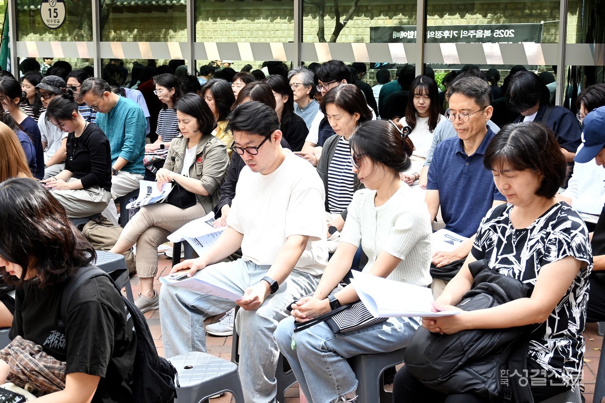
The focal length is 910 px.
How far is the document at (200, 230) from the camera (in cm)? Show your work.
Edge pixels: (177, 242), (211, 211)
Actual span ~ 22.7 cm
Apparent span = sqrt((211 - 177)**2 + (242 - 211)**2) = 46 px
Depth = focal length * actual span / apparent span = 910 * 22.7 / 46 = 449.1 cm
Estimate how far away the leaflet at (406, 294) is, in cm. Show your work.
Edge pixels: (352, 284), (462, 310)
Actual span ~ 33.3 cm
Apparent span = sqrt((462 - 352)**2 + (310 - 284)**2) = 113 px
Depth = focal length * actual span / apparent span = 910 * 33.3 / 113 = 268.2 cm
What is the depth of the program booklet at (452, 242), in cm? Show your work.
Edge pixels: (431, 241), (469, 238)
Actual span ~ 14.6 cm
Apparent span = sqrt((469 - 431)**2 + (241 - 238)**2) = 38 px
Depth = focal length * actual span / apparent span = 910 * 14.6 / 38 = 349.6 cm
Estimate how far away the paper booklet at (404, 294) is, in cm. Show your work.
Edge pixels: (351, 283), (463, 310)
Actual span ~ 33.6 cm
Apparent span = sqrt((463 - 351)**2 + (310 - 283)**2) = 115 px
Depth = focal length * actual span / apparent span = 910 * 33.6 / 115 = 265.9 cm
